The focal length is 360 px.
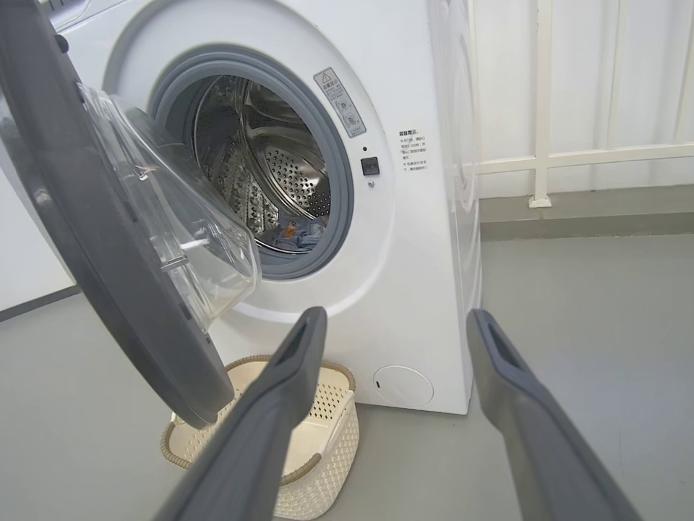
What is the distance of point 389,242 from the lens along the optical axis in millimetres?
465

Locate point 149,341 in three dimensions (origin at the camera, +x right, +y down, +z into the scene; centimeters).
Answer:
(-13.2, 5.4, 25.0)

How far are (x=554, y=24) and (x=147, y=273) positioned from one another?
1092mm

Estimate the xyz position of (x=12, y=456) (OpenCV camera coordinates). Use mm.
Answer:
(-711, 417, 786)

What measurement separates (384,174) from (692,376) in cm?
62.0

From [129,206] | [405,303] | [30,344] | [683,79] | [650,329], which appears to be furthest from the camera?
[30,344]

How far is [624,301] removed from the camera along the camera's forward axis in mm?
735

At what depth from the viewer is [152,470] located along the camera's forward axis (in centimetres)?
66.0

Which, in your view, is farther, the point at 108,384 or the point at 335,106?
the point at 108,384

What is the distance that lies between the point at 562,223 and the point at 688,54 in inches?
20.07

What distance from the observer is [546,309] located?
0.782 m

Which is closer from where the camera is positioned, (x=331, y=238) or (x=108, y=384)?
(x=331, y=238)

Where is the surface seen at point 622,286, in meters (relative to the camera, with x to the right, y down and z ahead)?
(0.662, 0.064, 0.785)

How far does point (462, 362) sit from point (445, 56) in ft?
1.323

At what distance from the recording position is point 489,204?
1069mm

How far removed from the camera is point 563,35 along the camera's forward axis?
2.792 ft

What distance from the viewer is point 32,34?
20.2cm

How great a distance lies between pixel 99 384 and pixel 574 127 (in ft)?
4.736

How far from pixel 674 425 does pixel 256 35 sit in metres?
0.769

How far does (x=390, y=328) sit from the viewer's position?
527 millimetres

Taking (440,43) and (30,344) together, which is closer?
(440,43)

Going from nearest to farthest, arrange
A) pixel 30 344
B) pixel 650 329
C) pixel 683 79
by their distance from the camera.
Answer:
pixel 650 329
pixel 683 79
pixel 30 344

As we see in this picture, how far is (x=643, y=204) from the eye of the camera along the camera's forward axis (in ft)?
3.081
